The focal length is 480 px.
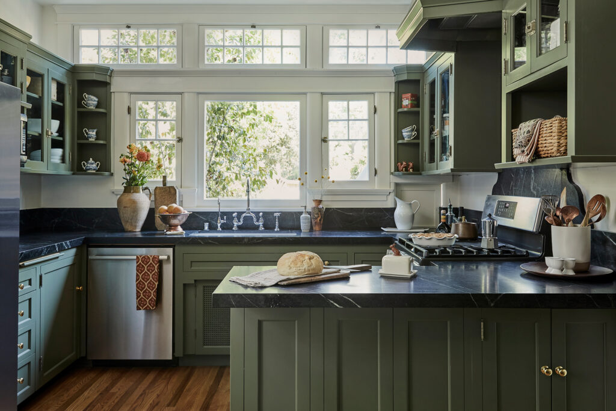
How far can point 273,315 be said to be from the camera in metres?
1.87

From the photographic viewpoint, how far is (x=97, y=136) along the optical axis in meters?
4.20

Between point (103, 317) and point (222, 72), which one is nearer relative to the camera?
point (103, 317)

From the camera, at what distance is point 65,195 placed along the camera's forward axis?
4.23 meters

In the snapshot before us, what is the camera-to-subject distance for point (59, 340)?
3301 mm

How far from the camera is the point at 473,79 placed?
3.11 meters

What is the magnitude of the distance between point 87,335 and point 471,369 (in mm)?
2850

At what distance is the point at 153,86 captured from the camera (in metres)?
4.20

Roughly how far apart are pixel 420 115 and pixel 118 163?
8.64ft

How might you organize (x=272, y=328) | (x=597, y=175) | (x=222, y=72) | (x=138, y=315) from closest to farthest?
(x=272, y=328), (x=597, y=175), (x=138, y=315), (x=222, y=72)

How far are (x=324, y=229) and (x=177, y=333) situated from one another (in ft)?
4.88

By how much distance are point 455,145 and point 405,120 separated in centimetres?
117

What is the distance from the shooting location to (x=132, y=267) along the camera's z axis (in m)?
3.55

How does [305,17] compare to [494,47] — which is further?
[305,17]

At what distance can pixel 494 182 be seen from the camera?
135 inches

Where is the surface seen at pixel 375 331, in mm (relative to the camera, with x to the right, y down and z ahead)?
(261, 487, 1865)

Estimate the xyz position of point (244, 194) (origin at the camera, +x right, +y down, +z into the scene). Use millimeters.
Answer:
(-565, -96, 4309)

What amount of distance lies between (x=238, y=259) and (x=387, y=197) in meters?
1.46

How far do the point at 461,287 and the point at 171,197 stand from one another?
2901mm

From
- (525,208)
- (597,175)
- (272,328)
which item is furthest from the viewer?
(525,208)

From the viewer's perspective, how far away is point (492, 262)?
8.17ft

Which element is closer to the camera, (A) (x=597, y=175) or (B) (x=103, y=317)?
(A) (x=597, y=175)

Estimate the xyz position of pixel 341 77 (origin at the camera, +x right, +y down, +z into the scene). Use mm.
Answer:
(297, -1115, 4234)
